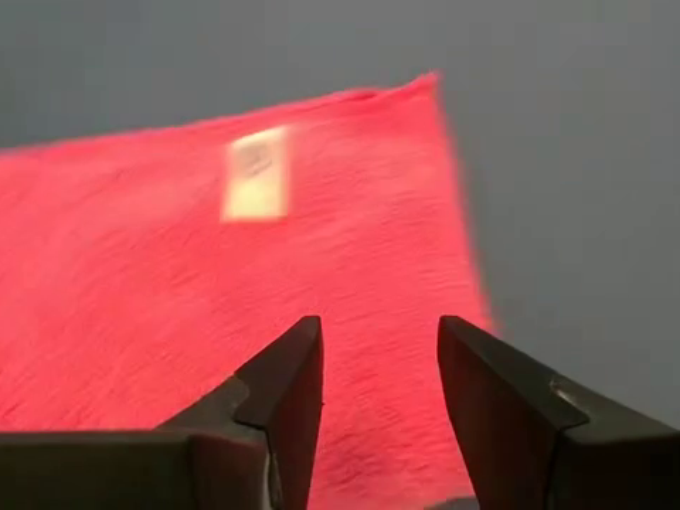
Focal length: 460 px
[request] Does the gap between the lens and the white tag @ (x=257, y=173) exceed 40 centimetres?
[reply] Nope
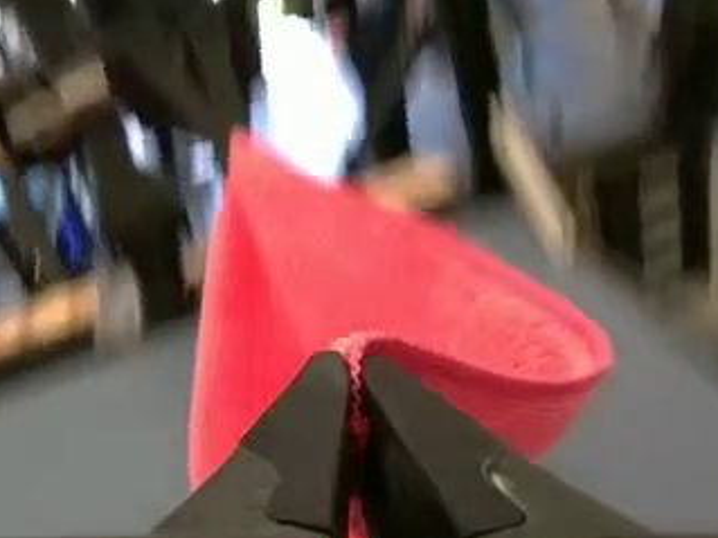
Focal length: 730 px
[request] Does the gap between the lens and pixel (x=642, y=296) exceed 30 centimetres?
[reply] Yep
